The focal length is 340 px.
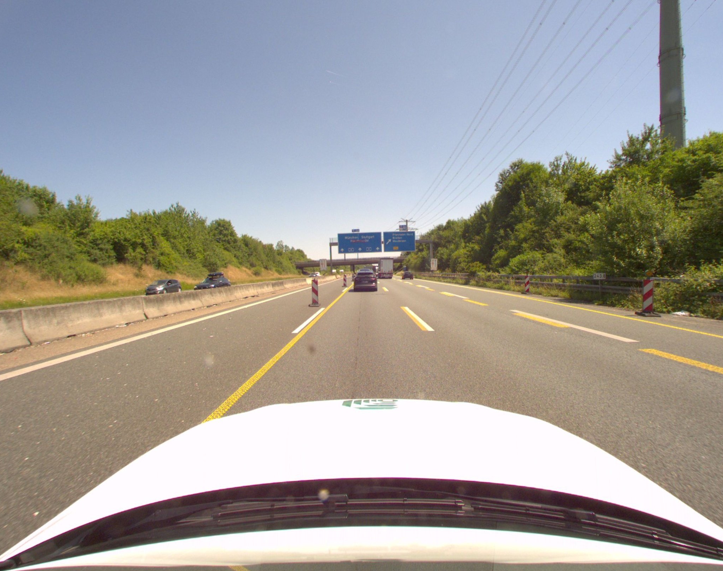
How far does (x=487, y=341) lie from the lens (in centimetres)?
736

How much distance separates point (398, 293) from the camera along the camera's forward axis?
23308 millimetres

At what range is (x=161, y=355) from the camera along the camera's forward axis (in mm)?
6544

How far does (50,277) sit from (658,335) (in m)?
44.4

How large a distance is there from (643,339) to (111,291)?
135 feet

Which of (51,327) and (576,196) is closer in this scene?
(51,327)

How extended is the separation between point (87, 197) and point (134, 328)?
43910 millimetres

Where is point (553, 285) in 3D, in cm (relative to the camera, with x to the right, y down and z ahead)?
(1167, -5, 2070)

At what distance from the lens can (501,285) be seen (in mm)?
27341

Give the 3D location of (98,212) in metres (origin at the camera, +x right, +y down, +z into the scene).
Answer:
(-33.00, -9.13, 43.13)

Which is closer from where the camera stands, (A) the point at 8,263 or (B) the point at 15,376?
(B) the point at 15,376

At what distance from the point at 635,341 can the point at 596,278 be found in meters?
10.8

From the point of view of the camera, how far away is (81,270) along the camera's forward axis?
117 ft

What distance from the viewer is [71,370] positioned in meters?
5.64

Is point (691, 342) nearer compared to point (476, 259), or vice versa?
point (691, 342)

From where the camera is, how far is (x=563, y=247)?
25.3 metres

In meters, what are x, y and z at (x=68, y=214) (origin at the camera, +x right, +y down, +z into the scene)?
(-33.63, -8.19, 39.57)

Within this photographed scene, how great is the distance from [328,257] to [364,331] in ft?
177

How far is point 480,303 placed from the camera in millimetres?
15873

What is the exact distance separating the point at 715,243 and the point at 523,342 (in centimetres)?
1303

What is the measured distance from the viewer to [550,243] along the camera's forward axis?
26.9 m

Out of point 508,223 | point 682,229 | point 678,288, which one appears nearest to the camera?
point 678,288

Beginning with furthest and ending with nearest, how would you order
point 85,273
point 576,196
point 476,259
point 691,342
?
point 476,259 > point 85,273 > point 576,196 > point 691,342
